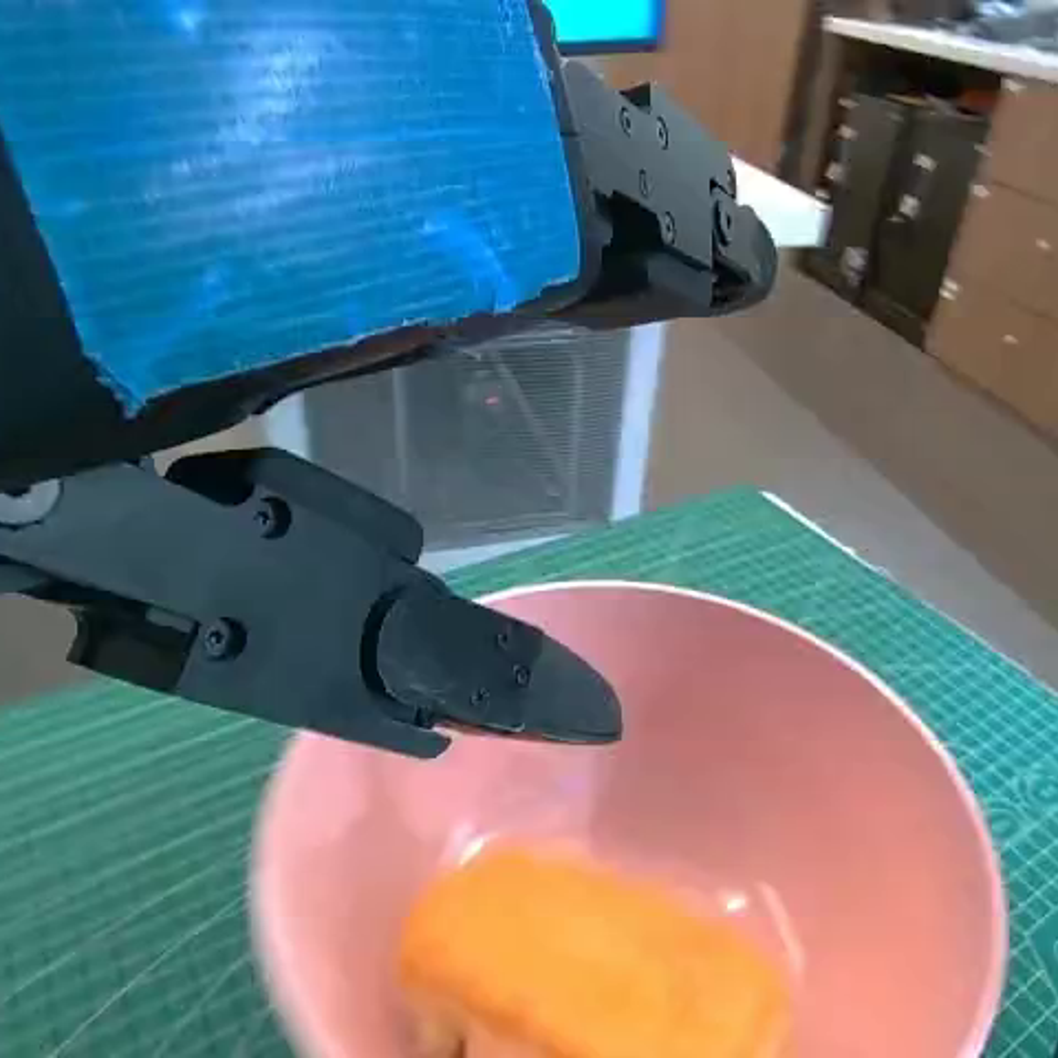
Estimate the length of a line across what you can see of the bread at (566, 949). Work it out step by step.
Physical size: about 10.9 cm
Edge pixels: (397, 949), (772, 949)
Size in the image = 772 - 397 = 375 px
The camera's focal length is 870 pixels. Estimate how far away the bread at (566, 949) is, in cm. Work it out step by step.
Distance = focal length * physical size / size in the image = 870 * 10.9 / 375 = 25.3 cm
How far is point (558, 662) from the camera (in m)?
0.128
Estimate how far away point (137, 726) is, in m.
0.362
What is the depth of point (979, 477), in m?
2.078
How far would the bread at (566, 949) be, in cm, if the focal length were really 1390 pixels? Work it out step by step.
Distance = focal length * physical size / size in the image = 1390 * 10.9 / 375 = 40.4 cm
